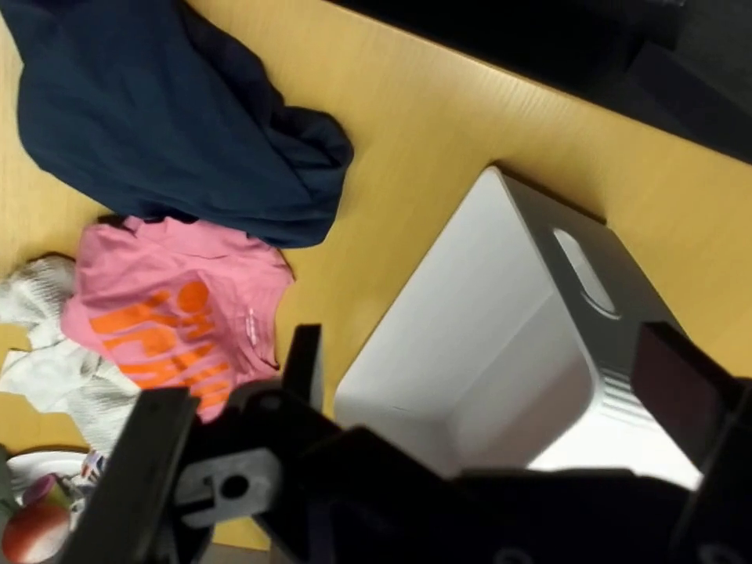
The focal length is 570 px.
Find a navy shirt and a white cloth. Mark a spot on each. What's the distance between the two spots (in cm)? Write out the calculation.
Navy shirt: pixel (157, 124), depth ~ 45.8 cm
White cloth: pixel (60, 374), depth ~ 65.9 cm
Gap in the image plane ~ 29.9 cm
Depth gap = 65.9 - 45.8 = 20.1 cm
Straight-line distance = sqrt(gap in the image plane**2 + depth gap**2) = sqrt(29.9**2 + 20.1**2) = 36.0 cm
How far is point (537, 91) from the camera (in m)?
0.517
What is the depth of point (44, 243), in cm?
60.4
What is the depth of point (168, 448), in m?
0.096
